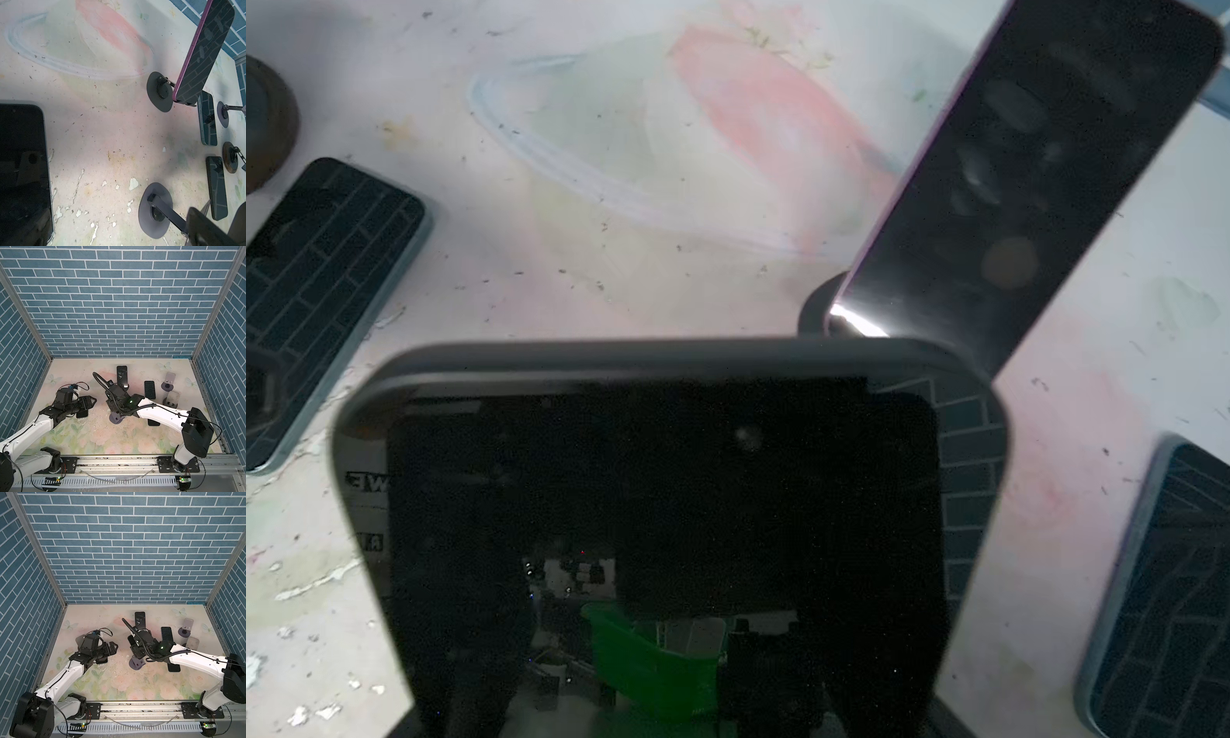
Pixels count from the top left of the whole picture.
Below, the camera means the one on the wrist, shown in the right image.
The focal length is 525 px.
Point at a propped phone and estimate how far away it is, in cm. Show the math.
Location: (1039, 162)
Edge pixels: (943, 114), (1111, 217)
Size in the image = sqrt((1111 - 943)^2 + (217 - 114)^2) = 197 px
Real size: about 7.0 cm
Distance = focal length * real size / size in the image = 525 * 7.0 / 197 = 18.7 cm
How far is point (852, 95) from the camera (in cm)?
33.2
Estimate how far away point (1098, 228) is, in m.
0.194
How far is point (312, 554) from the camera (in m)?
0.231
